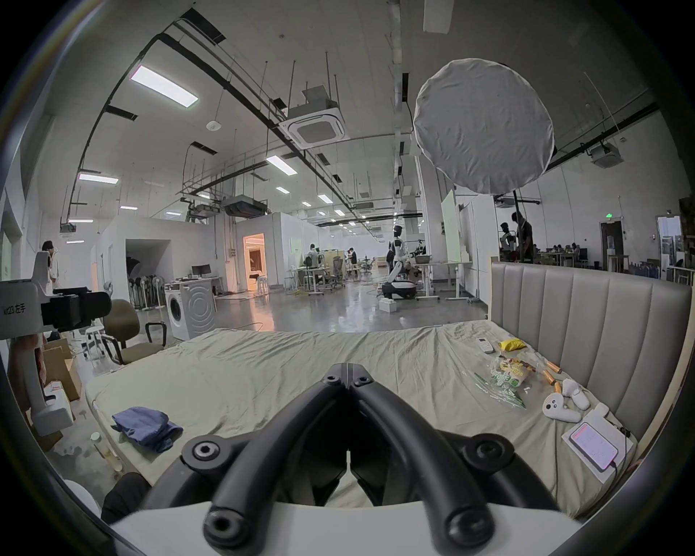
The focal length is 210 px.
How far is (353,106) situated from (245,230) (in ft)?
19.554

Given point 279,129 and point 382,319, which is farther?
point 279,129

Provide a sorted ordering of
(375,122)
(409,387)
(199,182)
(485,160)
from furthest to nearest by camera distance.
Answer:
1. (199,182)
2. (375,122)
3. (485,160)
4. (409,387)

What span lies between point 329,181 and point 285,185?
1.810 meters

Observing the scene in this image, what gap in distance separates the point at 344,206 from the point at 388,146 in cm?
296.2

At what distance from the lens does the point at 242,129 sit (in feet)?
14.637

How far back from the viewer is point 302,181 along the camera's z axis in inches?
291.92

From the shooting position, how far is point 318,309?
4116 millimetres

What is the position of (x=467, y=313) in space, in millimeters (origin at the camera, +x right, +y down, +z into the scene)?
(1763, 516, 2672)

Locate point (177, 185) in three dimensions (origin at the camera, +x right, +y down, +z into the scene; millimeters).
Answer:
(-6797, -3712, 5762)

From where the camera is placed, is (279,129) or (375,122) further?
(375,122)

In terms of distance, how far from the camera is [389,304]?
3.301 meters

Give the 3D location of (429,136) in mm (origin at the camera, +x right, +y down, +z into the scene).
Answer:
(490, -849, 980)

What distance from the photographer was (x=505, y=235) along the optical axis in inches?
149.13

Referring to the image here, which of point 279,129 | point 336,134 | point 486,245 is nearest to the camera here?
point 486,245

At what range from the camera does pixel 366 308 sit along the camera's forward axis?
379.2cm

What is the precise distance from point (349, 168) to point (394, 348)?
823.9 cm

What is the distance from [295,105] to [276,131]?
75.17 inches

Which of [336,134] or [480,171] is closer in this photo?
[480,171]

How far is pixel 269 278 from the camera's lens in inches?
291.70

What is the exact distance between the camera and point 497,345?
0.714 metres

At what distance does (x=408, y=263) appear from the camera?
14.260ft

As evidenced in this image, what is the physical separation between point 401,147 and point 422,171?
4.528 ft
